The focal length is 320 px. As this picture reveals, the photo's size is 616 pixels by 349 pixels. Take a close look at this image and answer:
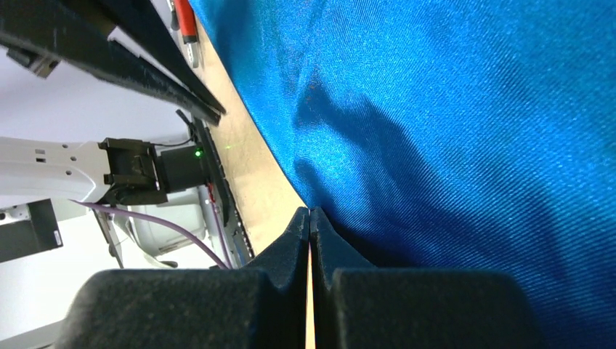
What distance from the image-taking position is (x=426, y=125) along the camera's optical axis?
0.082 metres

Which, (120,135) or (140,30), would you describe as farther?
(120,135)

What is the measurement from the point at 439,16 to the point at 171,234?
841mm

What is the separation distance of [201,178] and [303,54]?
0.379 m

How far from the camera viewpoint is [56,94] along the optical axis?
59.2 centimetres

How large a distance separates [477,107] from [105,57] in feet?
0.491

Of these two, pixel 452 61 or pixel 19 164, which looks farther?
pixel 19 164

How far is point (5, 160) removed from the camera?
1.016ft

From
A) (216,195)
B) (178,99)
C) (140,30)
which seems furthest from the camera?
(216,195)

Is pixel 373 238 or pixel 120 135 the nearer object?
pixel 373 238

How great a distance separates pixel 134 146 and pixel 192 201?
406 millimetres

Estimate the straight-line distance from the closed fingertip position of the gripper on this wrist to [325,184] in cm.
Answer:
2.2

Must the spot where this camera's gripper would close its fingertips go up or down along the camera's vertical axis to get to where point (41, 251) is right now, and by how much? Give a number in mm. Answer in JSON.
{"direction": "down", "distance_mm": 234}

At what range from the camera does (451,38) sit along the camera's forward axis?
7.0cm

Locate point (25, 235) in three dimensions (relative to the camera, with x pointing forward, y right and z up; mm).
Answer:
(1068, -991, -192)

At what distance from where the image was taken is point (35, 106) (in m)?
0.592

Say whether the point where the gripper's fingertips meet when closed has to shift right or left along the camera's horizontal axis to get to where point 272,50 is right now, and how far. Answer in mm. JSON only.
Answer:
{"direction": "left", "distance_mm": 18}

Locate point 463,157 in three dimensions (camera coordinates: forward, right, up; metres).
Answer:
(0.075, 0.036, 0.005)

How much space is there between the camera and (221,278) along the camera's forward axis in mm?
33

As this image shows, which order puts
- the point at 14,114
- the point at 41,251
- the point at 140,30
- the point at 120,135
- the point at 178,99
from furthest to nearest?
the point at 41,251
the point at 120,135
the point at 14,114
the point at 178,99
the point at 140,30

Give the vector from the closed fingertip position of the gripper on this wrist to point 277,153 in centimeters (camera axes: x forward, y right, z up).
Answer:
(2.0, -1.8, 2.9)

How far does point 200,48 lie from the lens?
0.355 metres

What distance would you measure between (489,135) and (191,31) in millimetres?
363

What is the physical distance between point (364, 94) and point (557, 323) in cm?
7.5

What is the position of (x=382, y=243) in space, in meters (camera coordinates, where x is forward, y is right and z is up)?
(0.107, 0.023, -0.022)

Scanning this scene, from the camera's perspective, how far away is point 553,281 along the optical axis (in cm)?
6.6

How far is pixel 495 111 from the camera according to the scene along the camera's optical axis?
66 mm
